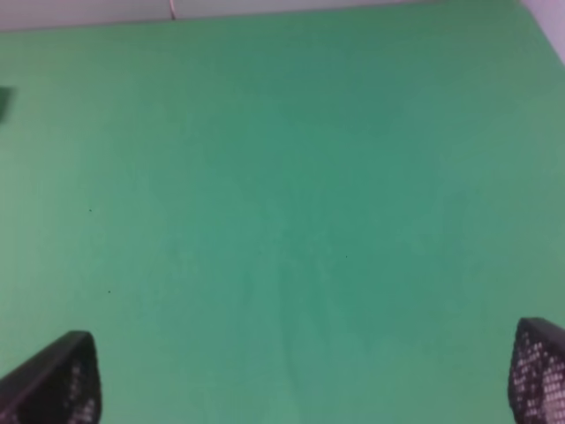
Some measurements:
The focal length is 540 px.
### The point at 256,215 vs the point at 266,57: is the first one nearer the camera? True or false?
true

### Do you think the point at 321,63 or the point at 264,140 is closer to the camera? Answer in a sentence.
Looking at the point at 321,63 and the point at 264,140, what sits nearer the lens is the point at 264,140.

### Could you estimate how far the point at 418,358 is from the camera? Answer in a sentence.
The camera sees the point at 418,358 at a depth of 0.373 metres.

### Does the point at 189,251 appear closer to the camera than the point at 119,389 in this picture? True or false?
false

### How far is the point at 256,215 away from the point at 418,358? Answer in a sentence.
The point at 256,215 and the point at 418,358 are 0.172 metres apart.

